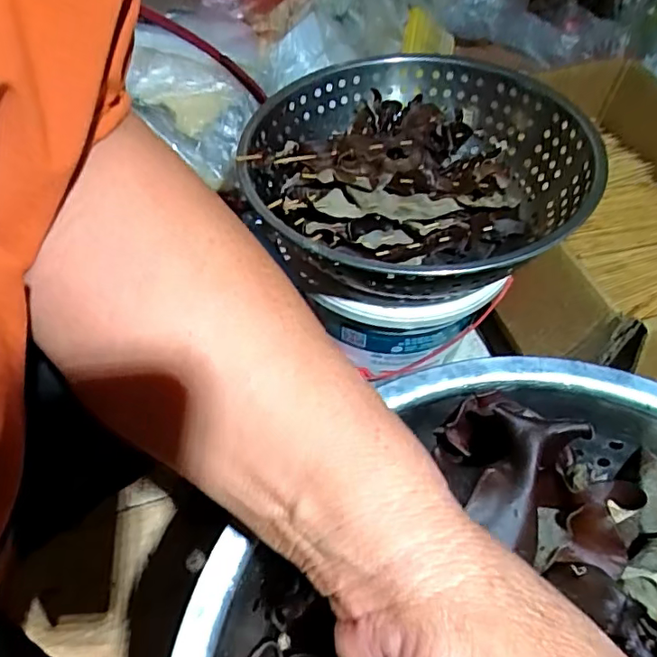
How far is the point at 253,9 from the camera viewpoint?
0.802 meters

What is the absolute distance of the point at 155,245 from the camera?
0.651ft

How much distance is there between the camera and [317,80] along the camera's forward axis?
0.594m

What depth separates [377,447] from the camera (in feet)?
0.552

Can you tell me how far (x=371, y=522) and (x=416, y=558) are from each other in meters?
0.016

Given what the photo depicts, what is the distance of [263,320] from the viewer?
19.0 centimetres

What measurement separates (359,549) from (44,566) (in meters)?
0.623

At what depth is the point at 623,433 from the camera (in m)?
0.337

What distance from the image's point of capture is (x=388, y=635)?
151mm

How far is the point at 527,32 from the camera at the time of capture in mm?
1003

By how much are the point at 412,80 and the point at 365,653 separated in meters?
0.600

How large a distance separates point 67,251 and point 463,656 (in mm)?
176

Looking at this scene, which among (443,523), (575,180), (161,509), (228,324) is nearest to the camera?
(443,523)

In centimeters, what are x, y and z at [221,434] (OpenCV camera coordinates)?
(-3.5, 3.5, 18.5)

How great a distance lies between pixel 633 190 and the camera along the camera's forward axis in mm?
766

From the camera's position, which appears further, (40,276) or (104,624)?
(104,624)

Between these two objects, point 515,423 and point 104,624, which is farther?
point 104,624

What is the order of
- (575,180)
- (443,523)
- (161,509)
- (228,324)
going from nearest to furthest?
1. (443,523)
2. (228,324)
3. (575,180)
4. (161,509)

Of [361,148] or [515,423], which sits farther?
[361,148]

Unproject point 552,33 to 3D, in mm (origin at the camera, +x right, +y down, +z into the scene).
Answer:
(399, -524, 1000)

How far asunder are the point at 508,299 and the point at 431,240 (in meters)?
0.123

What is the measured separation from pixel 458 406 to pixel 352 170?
281 mm

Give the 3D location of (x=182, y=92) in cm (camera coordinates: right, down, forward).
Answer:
(-18.5, -30.0, 71.5)
